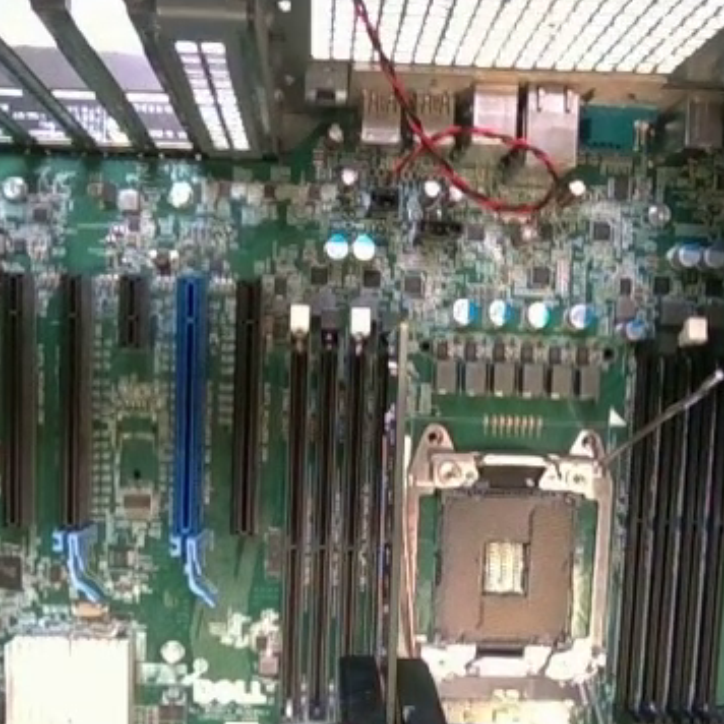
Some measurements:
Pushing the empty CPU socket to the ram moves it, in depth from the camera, closer
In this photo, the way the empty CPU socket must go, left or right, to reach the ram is left.
